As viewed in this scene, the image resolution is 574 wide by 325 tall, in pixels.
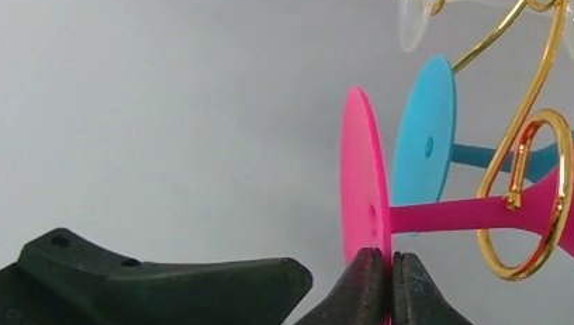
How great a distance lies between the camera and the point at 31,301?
0.817 feet

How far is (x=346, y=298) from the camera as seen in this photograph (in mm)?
105

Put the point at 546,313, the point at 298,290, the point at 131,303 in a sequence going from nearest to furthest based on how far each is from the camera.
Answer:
the point at 298,290
the point at 131,303
the point at 546,313

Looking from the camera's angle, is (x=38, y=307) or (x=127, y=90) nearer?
(x=38, y=307)

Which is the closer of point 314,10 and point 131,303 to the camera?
point 131,303

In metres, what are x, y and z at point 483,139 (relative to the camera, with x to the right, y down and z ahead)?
(0.174, -0.020, 0.524)

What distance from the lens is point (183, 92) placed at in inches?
20.36

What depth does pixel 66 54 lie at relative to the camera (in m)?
0.509

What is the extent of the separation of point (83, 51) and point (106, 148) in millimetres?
83

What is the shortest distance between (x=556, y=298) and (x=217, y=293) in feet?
1.654

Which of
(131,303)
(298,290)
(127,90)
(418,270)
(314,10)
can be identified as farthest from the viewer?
(127,90)

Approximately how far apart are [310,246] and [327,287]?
0.052 metres

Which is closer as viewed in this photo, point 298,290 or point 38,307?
point 298,290

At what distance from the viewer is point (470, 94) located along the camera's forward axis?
0.506 m

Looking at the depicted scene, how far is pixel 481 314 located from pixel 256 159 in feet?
0.965

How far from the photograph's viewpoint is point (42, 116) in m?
0.535

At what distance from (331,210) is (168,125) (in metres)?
0.158

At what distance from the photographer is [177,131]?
53.3cm

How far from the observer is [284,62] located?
502 millimetres

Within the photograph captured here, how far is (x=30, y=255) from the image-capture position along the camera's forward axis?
25.4 centimetres

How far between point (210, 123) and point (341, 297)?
1.416ft

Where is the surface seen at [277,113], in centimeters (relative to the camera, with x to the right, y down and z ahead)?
(-0.6, -4.1, 52.1)

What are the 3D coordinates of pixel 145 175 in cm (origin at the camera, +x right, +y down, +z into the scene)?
(-11.8, 1.1, 55.3)
